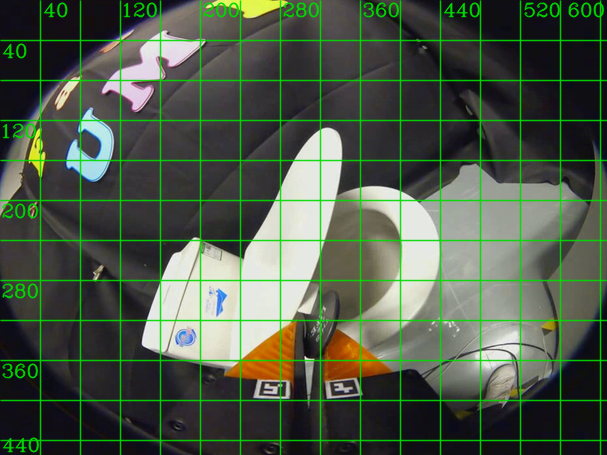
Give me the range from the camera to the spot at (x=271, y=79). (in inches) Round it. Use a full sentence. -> The range from the camera to the spot at (x=271, y=79) is 18 in.
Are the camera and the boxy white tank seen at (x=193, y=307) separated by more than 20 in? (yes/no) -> No.
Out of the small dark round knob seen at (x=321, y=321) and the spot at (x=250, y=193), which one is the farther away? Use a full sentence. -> Between the small dark round knob seen at (x=321, y=321) and the spot at (x=250, y=193), the greater distance from the camera belongs to the spot at (x=250, y=193).
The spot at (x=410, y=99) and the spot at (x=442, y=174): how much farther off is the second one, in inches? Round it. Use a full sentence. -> Subtracting the depth of the spot at (x=410, y=99) from that of the spot at (x=442, y=174) gives 8 in.
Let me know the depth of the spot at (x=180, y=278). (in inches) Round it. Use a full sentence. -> The camera's distance to the spot at (x=180, y=278) comes out to 17 in.
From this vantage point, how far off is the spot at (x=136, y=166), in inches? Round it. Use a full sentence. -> By my estimate, the spot at (x=136, y=166) is 21 in from the camera.
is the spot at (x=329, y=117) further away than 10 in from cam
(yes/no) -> Yes.
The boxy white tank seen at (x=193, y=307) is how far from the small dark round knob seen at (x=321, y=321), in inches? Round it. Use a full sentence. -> The segment joining the small dark round knob seen at (x=321, y=321) and the boxy white tank seen at (x=193, y=307) has a length of 16 in.
